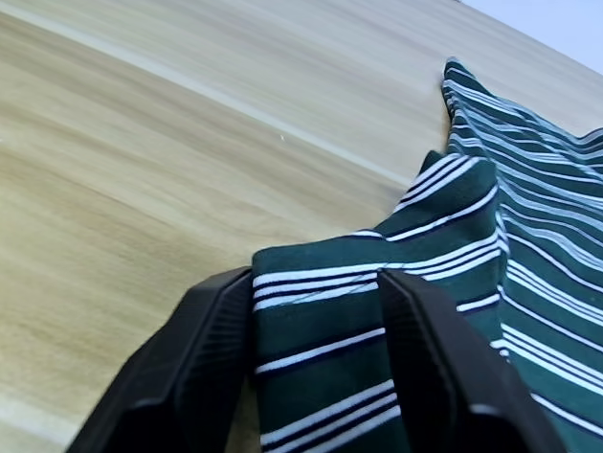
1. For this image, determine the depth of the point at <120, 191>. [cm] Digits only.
10.7
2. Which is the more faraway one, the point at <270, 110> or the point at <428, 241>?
point at <270, 110>
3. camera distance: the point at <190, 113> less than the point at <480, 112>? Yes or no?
Yes
